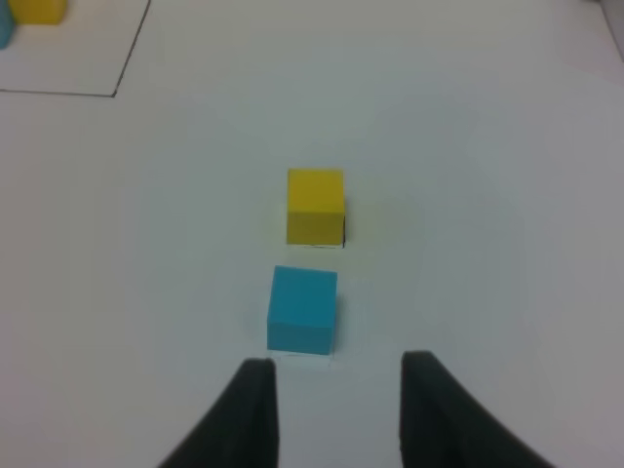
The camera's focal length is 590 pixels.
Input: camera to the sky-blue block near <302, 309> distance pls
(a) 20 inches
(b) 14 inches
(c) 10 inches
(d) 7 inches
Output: (b) 14 inches
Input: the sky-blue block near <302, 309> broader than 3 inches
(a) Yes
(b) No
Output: (b) No
